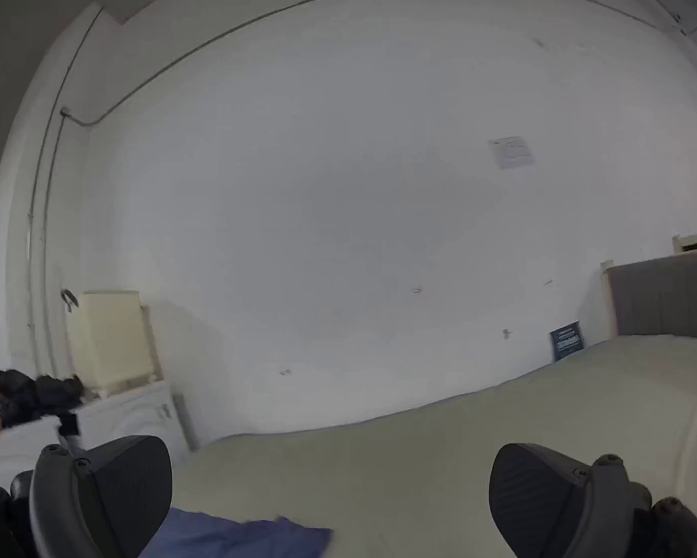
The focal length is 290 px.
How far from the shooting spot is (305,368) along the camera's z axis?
1.19m

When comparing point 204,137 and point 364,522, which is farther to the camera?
point 204,137

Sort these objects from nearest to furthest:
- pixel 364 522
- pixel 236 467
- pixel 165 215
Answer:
pixel 364 522
pixel 236 467
pixel 165 215

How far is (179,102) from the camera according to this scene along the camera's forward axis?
1471 millimetres

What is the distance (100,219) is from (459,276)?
2.23 m

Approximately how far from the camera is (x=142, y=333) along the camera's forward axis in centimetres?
121.4

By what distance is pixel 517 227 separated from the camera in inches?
45.02

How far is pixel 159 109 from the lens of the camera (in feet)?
4.90

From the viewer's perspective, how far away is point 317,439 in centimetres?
95.8

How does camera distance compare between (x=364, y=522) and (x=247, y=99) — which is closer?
(x=364, y=522)

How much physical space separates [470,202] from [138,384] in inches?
70.08

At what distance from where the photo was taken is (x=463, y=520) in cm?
36.1

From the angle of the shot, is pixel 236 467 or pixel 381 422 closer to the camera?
pixel 236 467

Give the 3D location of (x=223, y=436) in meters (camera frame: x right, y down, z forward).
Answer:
(-0.626, 0.780, 1.189)

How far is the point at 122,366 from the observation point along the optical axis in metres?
1.02

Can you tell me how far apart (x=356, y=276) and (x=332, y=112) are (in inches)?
33.69

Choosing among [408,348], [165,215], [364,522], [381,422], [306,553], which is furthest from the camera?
[165,215]

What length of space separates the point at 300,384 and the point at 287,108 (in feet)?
4.58

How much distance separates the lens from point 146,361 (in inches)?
46.18

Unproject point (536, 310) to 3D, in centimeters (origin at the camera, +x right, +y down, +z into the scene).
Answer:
(84.0, 11.9, 109.7)

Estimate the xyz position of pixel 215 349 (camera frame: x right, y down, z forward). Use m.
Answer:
(-0.644, 0.333, 1.257)

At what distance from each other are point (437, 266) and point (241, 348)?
94.7cm

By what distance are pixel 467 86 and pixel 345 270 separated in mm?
1200
